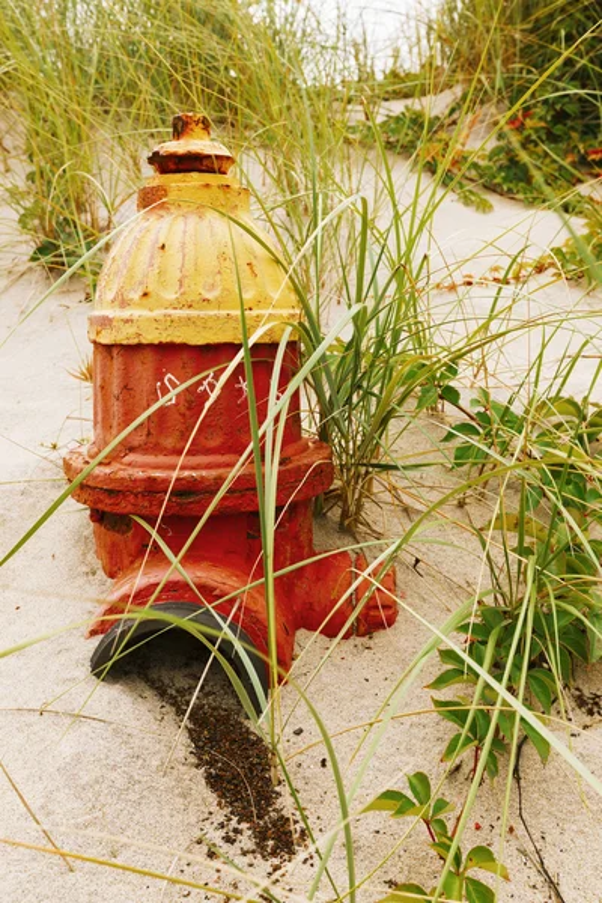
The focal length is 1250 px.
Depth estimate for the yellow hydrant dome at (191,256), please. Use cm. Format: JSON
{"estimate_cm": 146.6}
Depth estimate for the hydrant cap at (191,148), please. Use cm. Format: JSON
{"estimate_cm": 152.7}
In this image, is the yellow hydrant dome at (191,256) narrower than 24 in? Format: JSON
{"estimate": true}
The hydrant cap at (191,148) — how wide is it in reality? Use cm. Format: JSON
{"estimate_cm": 9.2}
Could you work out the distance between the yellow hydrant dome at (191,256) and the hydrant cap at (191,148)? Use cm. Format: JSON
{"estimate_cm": 15.4}
